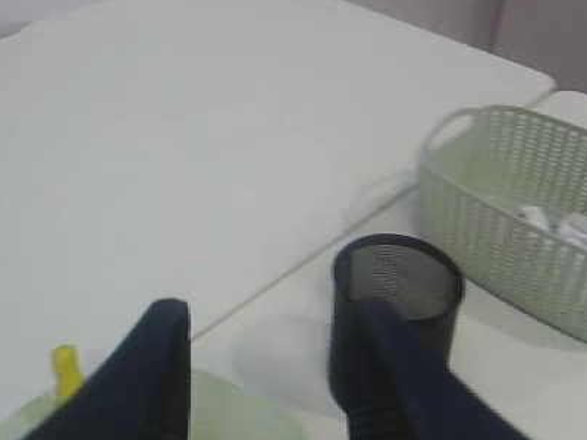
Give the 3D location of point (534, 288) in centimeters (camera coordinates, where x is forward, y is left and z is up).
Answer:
(56.6, -18.2, -5.1)

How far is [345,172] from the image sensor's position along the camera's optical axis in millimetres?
744

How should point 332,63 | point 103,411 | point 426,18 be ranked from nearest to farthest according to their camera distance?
1. point 103,411
2. point 332,63
3. point 426,18

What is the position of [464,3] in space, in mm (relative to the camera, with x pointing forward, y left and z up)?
(1871, -445, 564)

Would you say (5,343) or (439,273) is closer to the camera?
(439,273)

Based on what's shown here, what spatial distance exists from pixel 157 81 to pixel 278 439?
1.808ft

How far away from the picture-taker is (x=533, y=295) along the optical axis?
22.54 inches

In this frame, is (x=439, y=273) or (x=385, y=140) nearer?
(x=439, y=273)

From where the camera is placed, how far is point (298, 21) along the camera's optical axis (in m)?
1.04

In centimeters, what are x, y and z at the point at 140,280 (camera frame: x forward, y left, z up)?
(60.4, 12.8, -5.1)

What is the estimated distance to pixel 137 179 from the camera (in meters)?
0.71

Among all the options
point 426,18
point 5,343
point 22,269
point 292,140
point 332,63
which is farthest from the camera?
point 426,18

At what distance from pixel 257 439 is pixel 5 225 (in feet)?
1.11

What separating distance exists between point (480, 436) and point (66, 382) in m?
0.38

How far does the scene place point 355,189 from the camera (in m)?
0.72

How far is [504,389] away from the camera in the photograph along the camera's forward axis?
1.769 feet

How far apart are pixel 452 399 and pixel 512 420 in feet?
1.52

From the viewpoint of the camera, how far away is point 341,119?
2.709ft

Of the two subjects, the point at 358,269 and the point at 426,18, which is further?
the point at 426,18

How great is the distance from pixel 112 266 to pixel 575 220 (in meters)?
0.40

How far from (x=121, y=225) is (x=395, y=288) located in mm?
272

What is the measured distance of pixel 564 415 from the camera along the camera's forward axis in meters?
0.52

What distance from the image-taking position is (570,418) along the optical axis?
522mm
